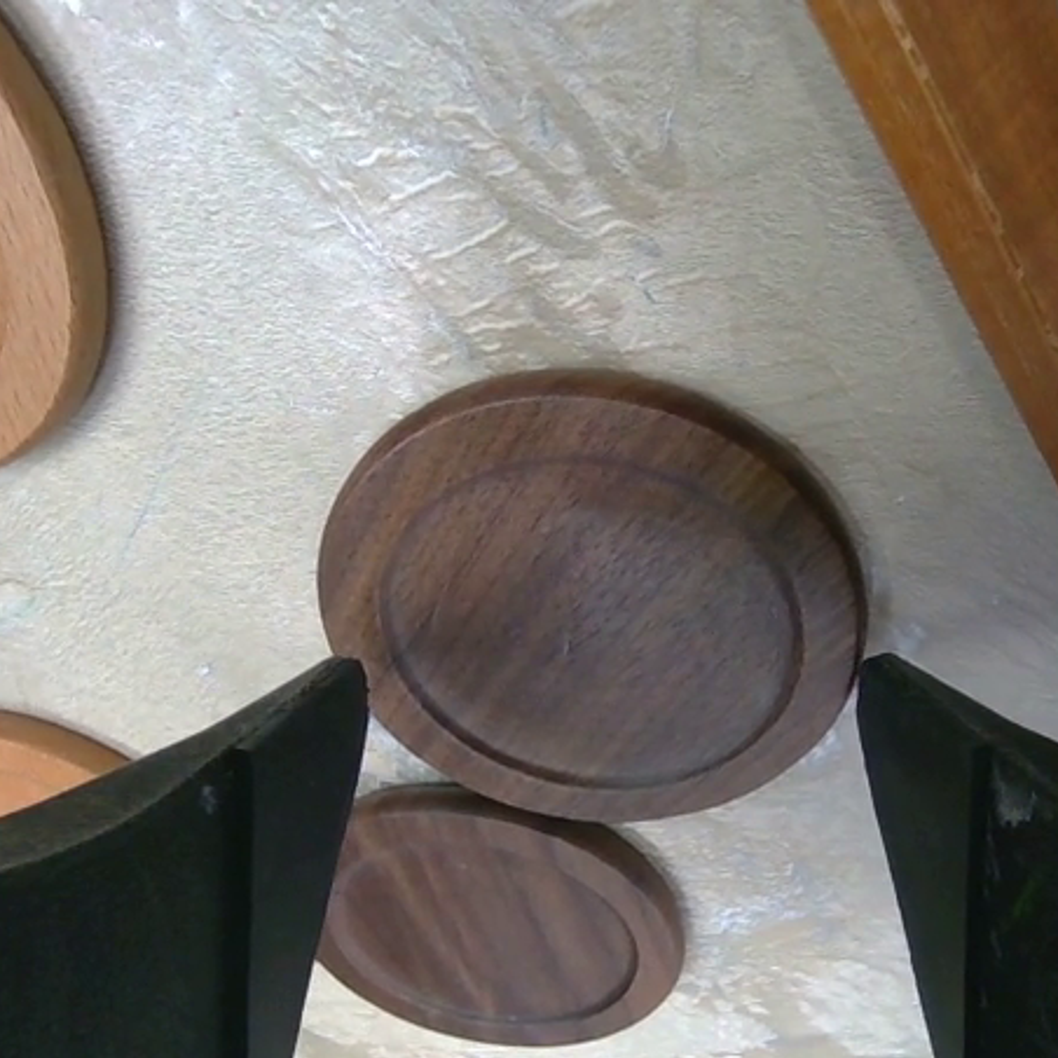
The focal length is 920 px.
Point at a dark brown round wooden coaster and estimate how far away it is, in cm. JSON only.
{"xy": [593, 595], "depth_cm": 14.6}
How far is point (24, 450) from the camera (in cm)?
14.2
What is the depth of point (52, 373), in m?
0.132
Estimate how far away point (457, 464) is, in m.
0.134
